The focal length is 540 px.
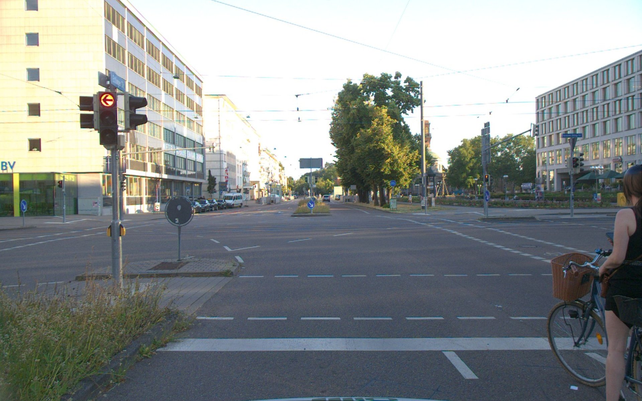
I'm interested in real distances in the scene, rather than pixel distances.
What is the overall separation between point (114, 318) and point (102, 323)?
32.8 inches

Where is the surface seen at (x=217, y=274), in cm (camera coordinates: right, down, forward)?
(-218, 148, 1089)

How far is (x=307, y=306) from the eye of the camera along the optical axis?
25.5 ft

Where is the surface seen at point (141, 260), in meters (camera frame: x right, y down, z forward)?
(-4.92, 1.59, 14.37)

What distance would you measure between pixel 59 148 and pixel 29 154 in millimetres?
3017

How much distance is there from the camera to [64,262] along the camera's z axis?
1457cm

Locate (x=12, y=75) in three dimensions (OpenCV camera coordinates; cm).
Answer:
(-3102, -1150, 5333)

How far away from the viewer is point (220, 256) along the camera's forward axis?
1475 centimetres

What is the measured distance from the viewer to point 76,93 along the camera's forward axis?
53411 millimetres

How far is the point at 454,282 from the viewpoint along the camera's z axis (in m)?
10.2

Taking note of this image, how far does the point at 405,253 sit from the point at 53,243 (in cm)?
1346

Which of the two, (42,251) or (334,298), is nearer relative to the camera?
(334,298)

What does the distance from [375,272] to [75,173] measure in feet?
164

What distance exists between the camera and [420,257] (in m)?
14.3

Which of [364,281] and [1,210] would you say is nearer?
[364,281]

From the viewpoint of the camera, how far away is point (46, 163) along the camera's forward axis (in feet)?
175

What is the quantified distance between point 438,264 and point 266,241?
7.68 metres

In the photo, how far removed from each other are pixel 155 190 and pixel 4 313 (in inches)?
2741

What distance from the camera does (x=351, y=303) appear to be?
8010 mm

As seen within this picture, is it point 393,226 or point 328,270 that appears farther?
point 393,226

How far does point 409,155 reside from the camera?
201ft

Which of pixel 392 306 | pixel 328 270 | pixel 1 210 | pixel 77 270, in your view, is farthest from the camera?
pixel 1 210

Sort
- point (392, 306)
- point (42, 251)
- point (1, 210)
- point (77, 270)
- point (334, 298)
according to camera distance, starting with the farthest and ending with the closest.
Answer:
point (1, 210) > point (42, 251) > point (77, 270) > point (334, 298) > point (392, 306)
